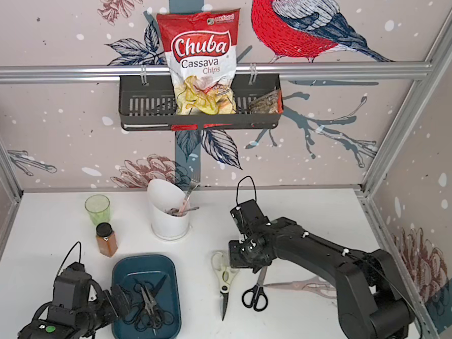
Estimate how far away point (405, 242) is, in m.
1.088
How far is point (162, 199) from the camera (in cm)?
106.9
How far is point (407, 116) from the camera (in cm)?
103.3
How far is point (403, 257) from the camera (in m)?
1.098
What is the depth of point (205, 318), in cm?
94.1
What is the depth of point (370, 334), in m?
0.530
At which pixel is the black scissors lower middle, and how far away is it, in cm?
(136, 314), 93.8 cm
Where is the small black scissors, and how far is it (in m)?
(156, 316), 0.924 m
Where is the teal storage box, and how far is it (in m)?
(153, 319), 0.923 m
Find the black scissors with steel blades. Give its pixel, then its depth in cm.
(256, 297), 96.9 cm
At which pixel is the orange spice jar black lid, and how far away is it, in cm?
(107, 243), 102.4 cm
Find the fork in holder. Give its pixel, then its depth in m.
(185, 209), 1.054 m
